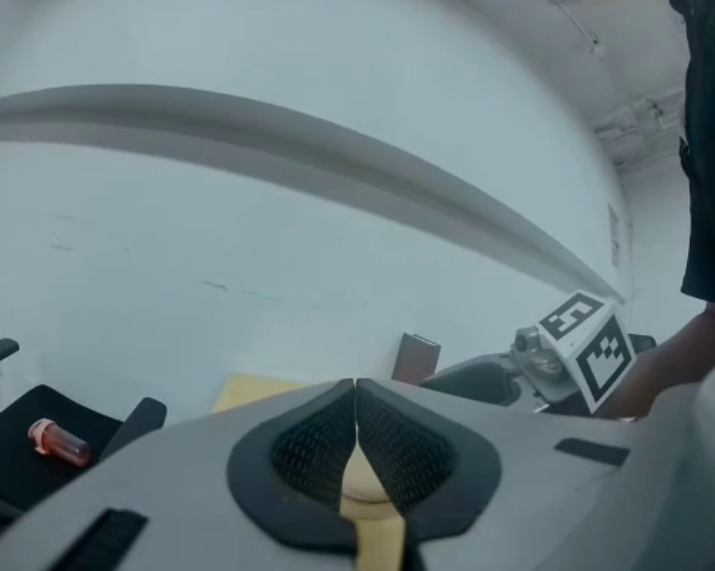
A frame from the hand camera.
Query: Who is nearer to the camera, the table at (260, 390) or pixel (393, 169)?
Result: the table at (260, 390)
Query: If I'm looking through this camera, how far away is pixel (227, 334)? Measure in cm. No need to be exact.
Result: 59 centimeters
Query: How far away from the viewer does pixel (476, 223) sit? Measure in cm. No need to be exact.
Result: 88 centimeters
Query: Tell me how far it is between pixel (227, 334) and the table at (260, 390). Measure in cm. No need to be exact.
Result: 19 centimeters
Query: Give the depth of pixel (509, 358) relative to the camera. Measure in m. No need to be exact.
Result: 0.22 meters
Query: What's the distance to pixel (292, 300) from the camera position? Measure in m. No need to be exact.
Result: 0.65 meters
